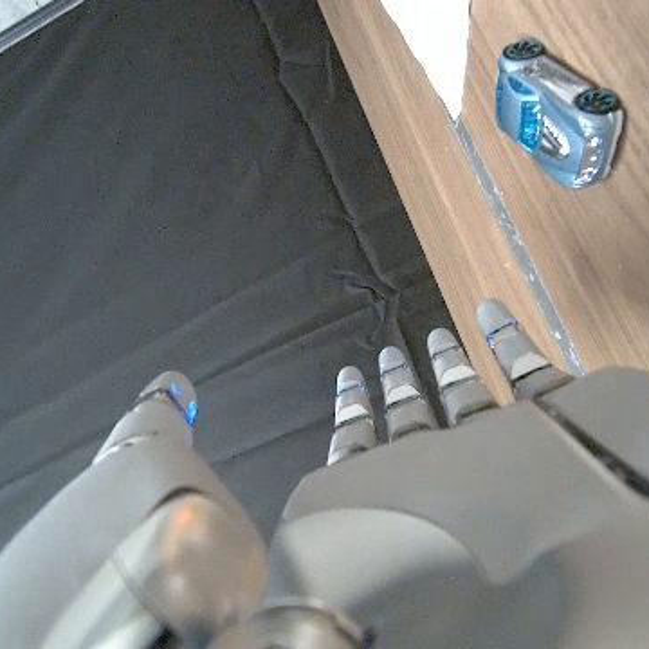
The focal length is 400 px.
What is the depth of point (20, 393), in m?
0.600
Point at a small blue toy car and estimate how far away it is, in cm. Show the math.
Pixel: (557, 118)
Edges: (497, 78), (616, 157)
Span in the image = √((616 - 497)² + (157 - 78)²) = 143 px
Physical span ≈ 6.4 cm
Depth = focal length · physical span / span in the image = 400 · 6.4 / 143 = 17.9 cm
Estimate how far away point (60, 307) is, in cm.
62.0
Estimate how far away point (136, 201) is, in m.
0.633
